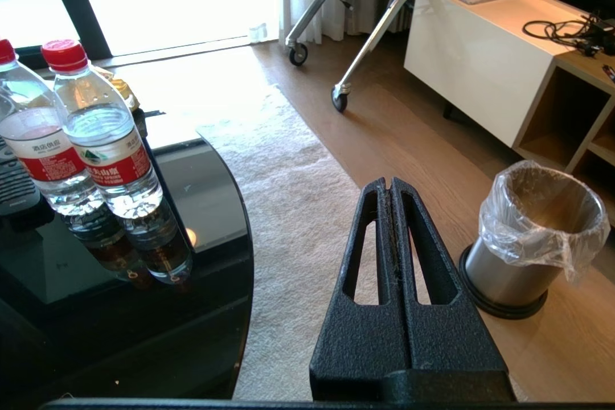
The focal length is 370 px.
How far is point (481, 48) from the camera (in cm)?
116.7
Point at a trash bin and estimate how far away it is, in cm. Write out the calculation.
Pixel: (534, 205)
Edge pixels: (495, 315), (568, 174)
Span in pixels = sqrt((568 - 495)**2 + (315 - 174)**2) = 159 px
Actual span ~ 36.6 cm
Depth = focal length * actual span / span in pixels = 370 * 36.6 / 159 = 85.2 cm
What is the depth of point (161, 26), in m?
1.713
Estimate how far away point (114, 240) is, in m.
0.453
